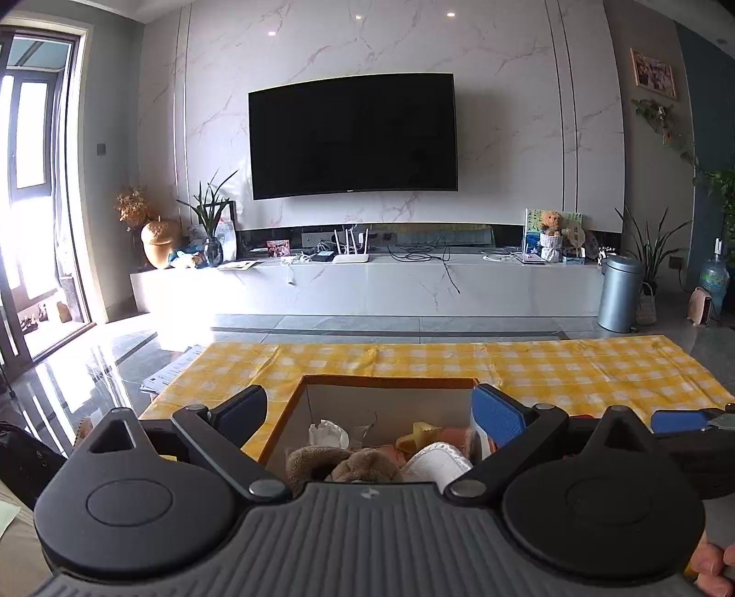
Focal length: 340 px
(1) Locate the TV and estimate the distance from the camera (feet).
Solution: column 352, row 138, 5.7 feet
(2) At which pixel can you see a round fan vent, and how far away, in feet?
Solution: not in the image
